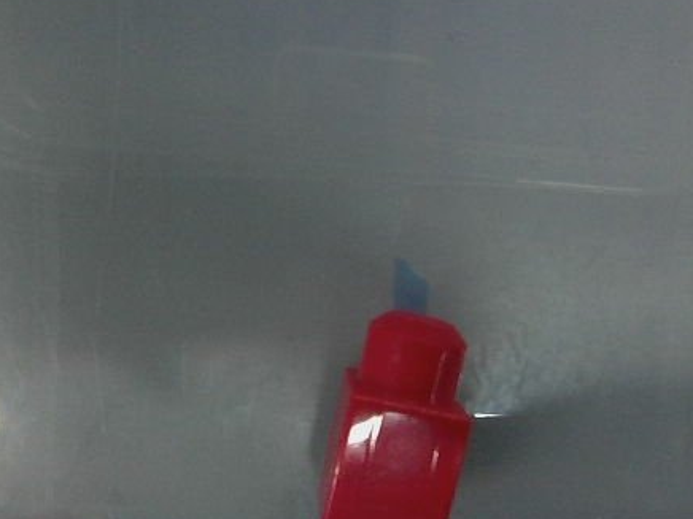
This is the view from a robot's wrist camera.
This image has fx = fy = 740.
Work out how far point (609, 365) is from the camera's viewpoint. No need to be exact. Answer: Looks like 9 in.
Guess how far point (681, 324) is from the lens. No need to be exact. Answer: Roughly 9 in.
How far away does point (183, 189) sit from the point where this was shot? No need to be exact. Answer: 8 in or so.
